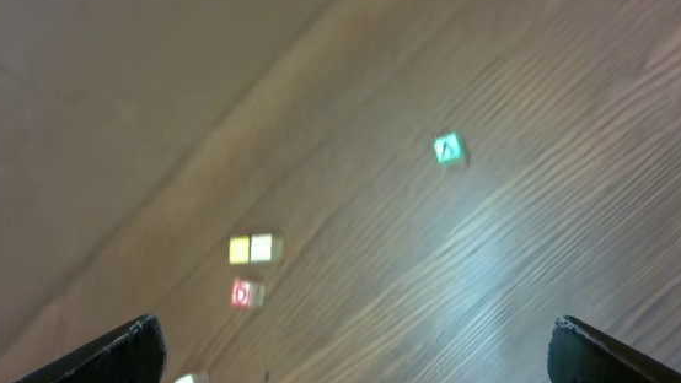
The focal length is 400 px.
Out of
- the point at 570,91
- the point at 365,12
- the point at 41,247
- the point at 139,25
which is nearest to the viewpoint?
the point at 570,91

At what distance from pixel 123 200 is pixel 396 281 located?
1.539ft

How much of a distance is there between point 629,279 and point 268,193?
434 mm

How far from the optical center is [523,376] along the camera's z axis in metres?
0.383

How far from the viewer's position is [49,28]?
1.416ft

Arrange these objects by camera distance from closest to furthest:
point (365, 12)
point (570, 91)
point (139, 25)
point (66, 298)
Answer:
point (570, 91), point (139, 25), point (365, 12), point (66, 298)

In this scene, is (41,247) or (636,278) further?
(41,247)

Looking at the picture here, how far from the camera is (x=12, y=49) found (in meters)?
0.428

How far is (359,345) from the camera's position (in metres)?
0.463

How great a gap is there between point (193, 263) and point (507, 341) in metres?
0.440

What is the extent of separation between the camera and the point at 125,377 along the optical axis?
0.082 m

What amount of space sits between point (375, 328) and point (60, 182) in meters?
0.479

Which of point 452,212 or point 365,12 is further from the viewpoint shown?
point 365,12

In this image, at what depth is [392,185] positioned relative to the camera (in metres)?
0.488

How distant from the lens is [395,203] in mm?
482

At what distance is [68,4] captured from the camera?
425 mm

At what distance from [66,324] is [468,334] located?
0.671m

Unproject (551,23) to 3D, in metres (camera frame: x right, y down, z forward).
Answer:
(0.243, -0.193, 0.447)

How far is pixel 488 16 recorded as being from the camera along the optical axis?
1.583ft

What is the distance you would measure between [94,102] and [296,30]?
0.963 ft

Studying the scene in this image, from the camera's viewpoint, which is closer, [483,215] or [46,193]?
[483,215]

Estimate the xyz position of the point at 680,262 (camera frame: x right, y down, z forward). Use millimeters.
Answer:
(310, 65, 349)

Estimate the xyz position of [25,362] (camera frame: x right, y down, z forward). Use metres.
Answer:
(-0.556, 0.304, 0.719)
